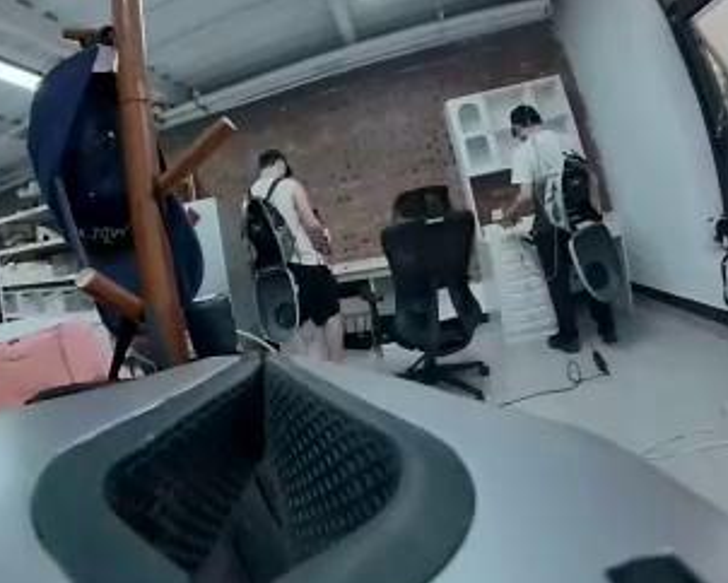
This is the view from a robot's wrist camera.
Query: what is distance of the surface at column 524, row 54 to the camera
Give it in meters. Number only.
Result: 2.83
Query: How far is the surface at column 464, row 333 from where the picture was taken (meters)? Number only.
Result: 1.98
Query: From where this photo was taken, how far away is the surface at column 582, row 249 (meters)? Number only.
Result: 2.16
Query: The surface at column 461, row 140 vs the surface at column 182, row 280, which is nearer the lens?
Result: surface at column 182, row 280
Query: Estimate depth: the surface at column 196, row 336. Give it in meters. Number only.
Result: 0.29
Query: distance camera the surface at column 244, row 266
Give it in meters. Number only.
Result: 3.28
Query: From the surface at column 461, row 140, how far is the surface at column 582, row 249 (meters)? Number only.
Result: 1.27
